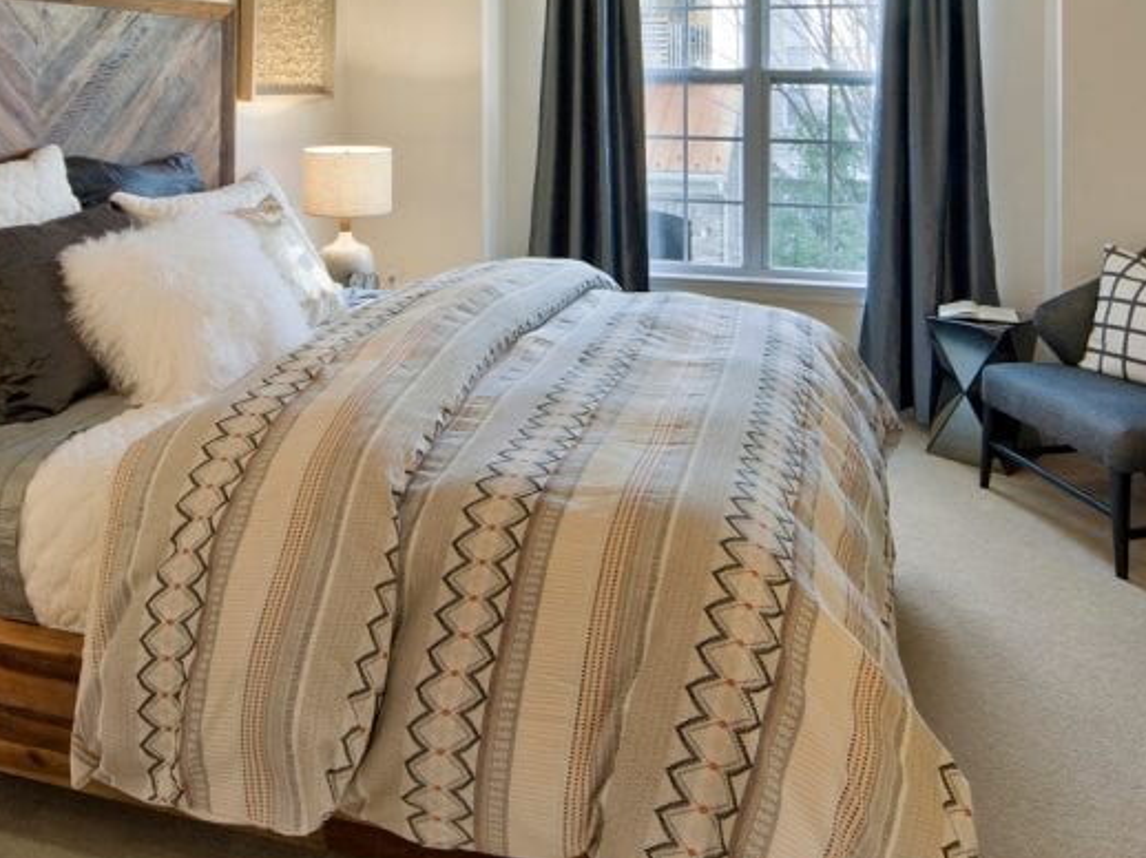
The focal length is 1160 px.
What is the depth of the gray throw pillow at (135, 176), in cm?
311.7
